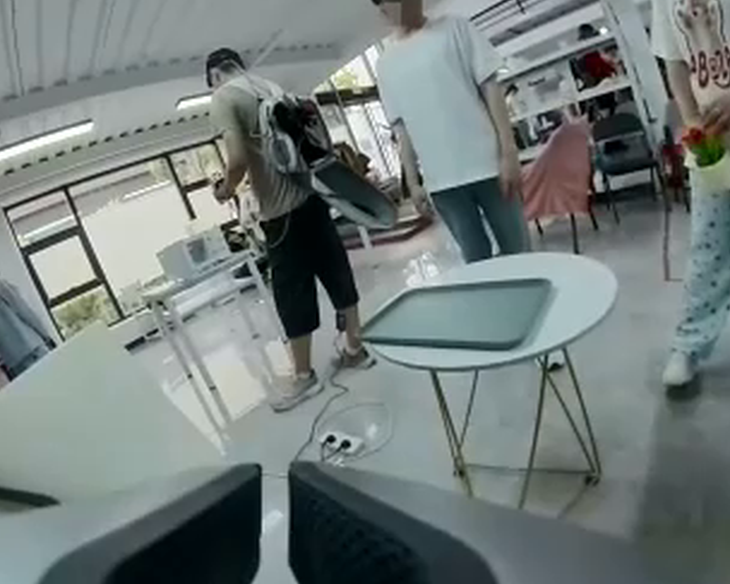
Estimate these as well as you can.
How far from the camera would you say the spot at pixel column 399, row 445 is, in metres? Around 1.365 m.
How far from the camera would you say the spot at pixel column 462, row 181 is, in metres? Around 1.369 m.
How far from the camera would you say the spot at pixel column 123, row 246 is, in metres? Around 3.869 m.
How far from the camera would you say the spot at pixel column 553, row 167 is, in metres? Around 2.285 m.
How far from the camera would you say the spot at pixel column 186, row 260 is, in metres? Around 2.071 m.
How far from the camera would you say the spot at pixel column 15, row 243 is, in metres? Around 3.076 m.
